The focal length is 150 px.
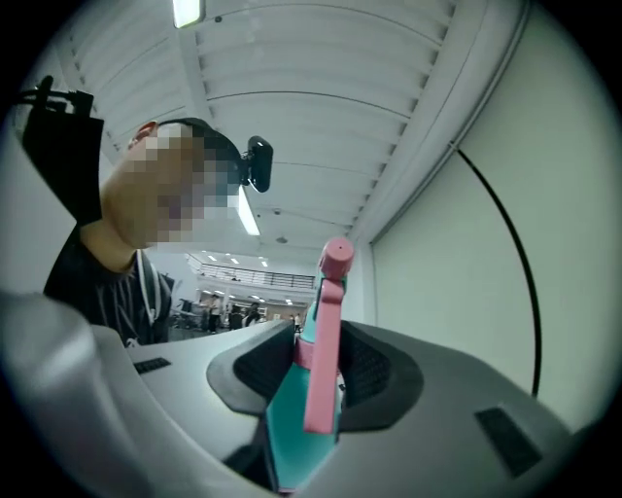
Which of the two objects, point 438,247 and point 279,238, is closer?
point 438,247

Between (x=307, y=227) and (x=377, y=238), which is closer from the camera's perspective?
(x=377, y=238)

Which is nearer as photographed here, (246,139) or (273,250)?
(246,139)

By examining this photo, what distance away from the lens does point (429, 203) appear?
116.6cm

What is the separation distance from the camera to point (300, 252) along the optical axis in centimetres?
349.1

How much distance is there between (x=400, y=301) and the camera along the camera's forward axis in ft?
4.74

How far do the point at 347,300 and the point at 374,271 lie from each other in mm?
861

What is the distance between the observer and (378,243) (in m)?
2.16

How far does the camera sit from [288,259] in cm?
341.6

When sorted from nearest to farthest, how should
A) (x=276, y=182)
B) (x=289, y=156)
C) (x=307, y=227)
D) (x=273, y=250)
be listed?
(x=289, y=156) → (x=276, y=182) → (x=307, y=227) → (x=273, y=250)

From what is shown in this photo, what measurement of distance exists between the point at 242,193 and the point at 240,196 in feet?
0.24

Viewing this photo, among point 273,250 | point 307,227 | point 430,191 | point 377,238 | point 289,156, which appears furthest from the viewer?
point 273,250

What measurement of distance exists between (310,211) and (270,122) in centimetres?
138.1

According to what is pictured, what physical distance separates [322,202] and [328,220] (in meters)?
0.44

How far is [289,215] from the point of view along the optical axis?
7.853 feet

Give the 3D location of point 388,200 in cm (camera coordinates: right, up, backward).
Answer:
(86.5, 55.4, -157.3)

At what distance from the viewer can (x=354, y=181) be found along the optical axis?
171.4 centimetres

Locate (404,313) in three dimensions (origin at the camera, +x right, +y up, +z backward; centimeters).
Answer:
(95.9, -70.4, -133.7)

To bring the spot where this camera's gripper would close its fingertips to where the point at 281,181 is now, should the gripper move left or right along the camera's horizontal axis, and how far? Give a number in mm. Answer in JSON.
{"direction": "left", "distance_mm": 426}

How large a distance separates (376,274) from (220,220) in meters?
3.03

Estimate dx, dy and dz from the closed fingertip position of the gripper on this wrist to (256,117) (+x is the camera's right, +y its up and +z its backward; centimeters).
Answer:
(-54.7, 128.4, -94.0)

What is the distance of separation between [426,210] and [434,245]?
1.217ft

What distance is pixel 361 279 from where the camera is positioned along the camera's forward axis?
2.18 metres

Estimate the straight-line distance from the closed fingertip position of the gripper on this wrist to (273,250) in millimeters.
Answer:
3465

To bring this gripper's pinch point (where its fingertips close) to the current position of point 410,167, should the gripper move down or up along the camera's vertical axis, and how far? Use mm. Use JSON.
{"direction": "up", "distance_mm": 819}

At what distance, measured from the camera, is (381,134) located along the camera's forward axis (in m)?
1.15

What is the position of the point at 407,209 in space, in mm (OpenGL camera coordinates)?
(1079, 444, -1504)
